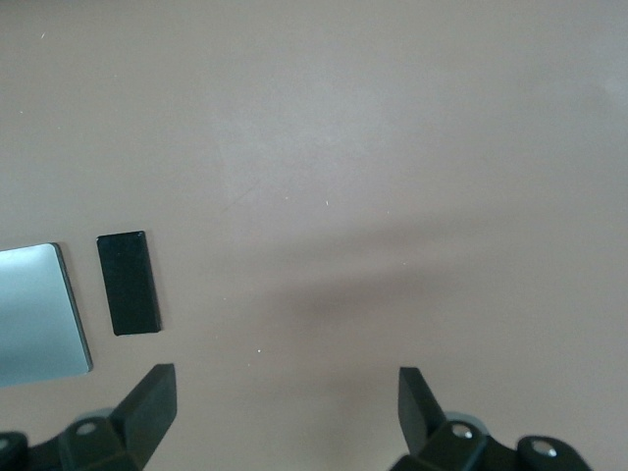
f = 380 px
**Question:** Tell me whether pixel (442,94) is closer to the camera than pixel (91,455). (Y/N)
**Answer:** N

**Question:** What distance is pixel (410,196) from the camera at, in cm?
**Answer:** ~54.7 centimetres

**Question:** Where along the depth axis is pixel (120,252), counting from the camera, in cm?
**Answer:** ~57.0 centimetres

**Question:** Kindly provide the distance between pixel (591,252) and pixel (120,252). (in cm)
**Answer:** ~69.9 centimetres

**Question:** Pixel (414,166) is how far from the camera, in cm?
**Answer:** ~54.1 centimetres

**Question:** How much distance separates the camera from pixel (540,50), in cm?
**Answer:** ~51.3 centimetres

